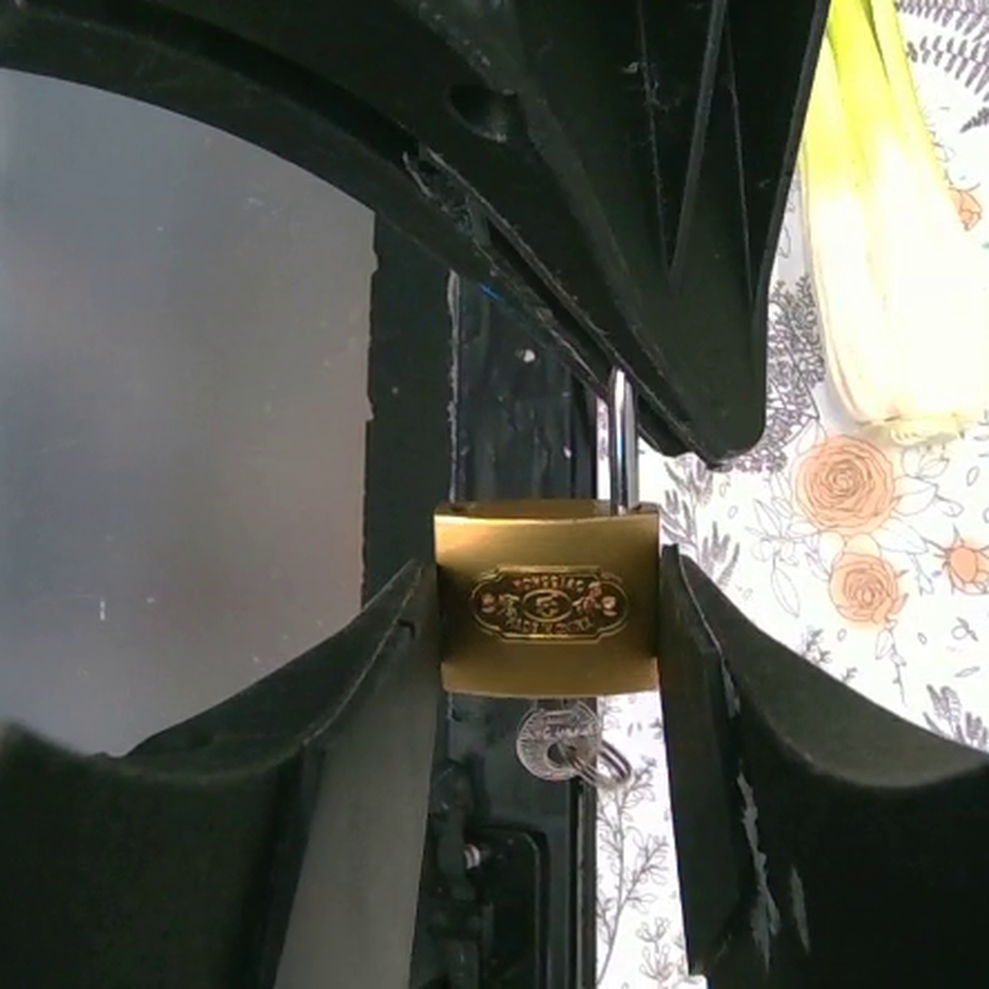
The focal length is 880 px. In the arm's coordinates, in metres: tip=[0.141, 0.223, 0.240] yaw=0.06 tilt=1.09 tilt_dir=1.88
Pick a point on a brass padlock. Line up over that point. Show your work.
Brass padlock: at (549, 582)
Going straight down, the gripper lands at: (554, 576)
Error right in the picture ≈ 0.003 m
Error up in the picture ≈ -0.001 m
Picture right, in the arm's axes = (cos(yaw), sin(yaw)) = (cos(0.06), sin(0.06)) = (0.998, 0.060)
Picture up, in the arm's axes = (-sin(yaw), cos(yaw)) = (-0.060, 0.998)
Move = error right × picture right + error up × picture up = 0.003 × (0.998, 0.060) + (-0.001) × (-0.060, 0.998) = (0.003, -0.001) m
Target = tip + move = (0.141, 0.223) + (0.003, -0.001) = (0.144, 0.222) m
Length of the move = √(0.003² + (-0.001)²) = 0.003 m
Lined up to begin with (within 0.02 m)? 0.003 < 0.02, so yes
